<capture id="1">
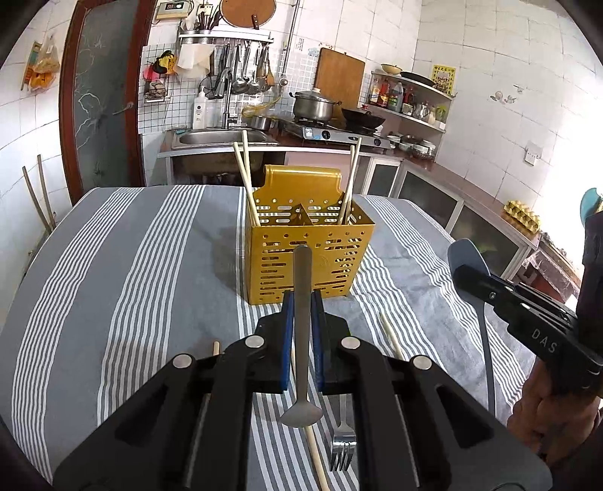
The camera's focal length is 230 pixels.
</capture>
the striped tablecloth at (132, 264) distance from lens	0.31 m.
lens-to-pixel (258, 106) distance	1.35 m.
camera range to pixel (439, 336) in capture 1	0.30 m.
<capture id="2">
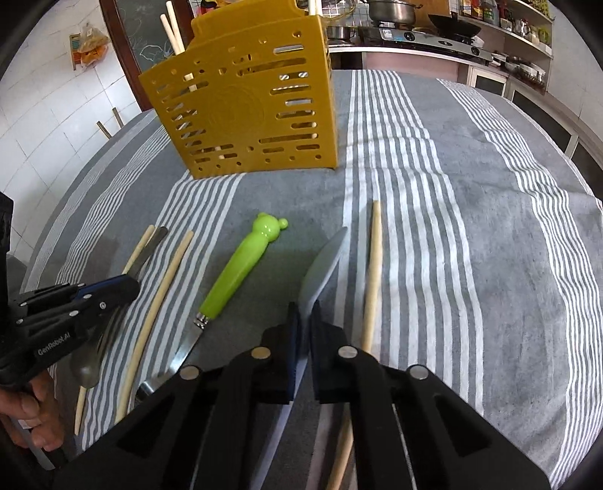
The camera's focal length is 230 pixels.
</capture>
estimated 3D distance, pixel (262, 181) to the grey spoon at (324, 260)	0.10 m.
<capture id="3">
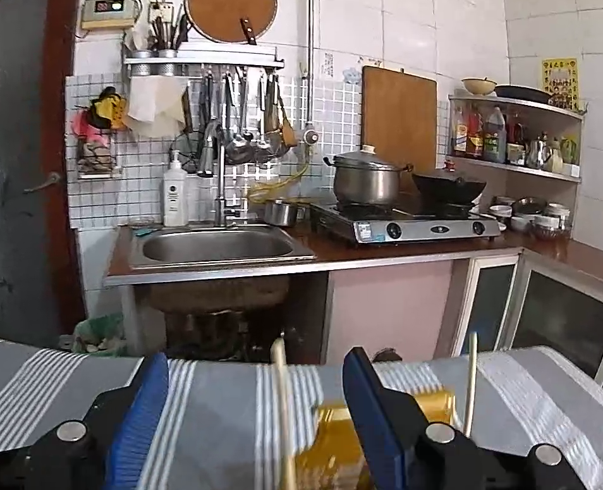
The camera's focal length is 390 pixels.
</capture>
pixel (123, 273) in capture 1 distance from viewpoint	0.29 m.
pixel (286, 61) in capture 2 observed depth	0.12 m.
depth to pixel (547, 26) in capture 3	1.63 m.
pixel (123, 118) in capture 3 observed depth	1.18 m.
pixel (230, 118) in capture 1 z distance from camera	1.28 m.
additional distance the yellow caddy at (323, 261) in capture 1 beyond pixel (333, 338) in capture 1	0.21 m.
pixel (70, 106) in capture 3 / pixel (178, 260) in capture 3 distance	0.75 m.
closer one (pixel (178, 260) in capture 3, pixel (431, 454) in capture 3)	Pixel (431, 454) in capture 3.
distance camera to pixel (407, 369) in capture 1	0.07 m.
